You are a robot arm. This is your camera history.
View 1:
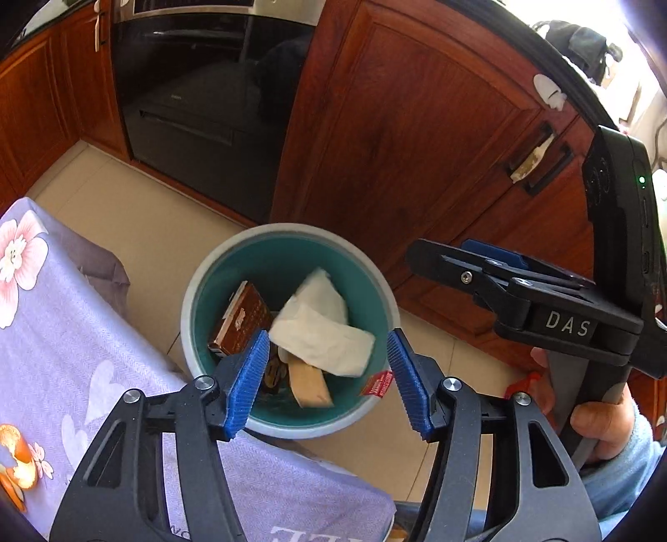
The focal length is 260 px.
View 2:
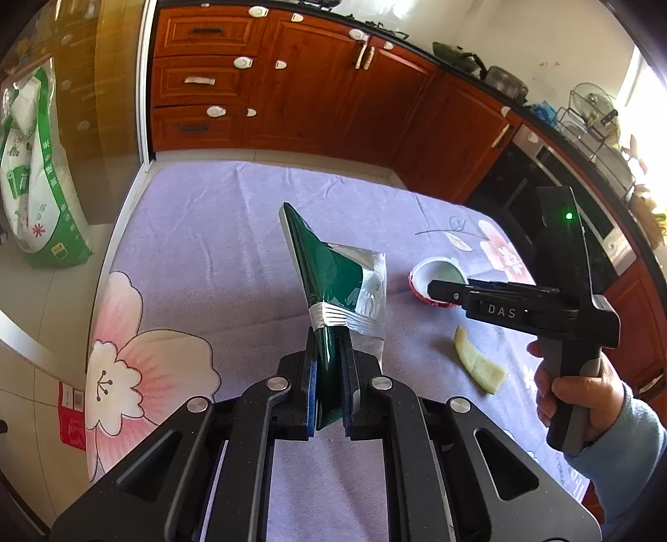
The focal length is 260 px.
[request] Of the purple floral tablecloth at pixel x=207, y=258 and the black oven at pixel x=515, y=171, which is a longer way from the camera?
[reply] the black oven
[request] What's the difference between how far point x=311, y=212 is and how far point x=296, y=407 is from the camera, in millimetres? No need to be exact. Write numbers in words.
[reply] one hundred ninety-three millimetres
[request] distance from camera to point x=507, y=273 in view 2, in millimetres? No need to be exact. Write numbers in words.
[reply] three hundred twenty-eight millimetres
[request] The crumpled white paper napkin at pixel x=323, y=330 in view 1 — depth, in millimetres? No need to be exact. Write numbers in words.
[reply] two hundred ninety-one millimetres
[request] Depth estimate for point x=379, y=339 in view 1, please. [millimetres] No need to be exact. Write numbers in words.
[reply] two hundred ninety-eight millimetres
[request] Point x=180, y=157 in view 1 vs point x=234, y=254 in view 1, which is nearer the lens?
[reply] point x=234, y=254 in view 1
